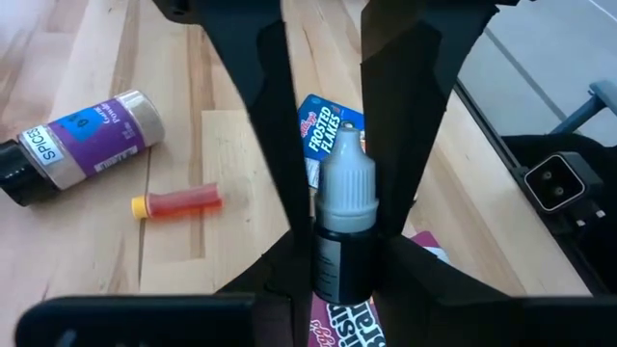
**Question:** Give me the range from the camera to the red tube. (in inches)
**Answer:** Maybe 9.5 inches.

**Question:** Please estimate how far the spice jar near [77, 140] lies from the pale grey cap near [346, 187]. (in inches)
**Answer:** It comes to 9.0 inches.

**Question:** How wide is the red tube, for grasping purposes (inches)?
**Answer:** About 0.8 inches.

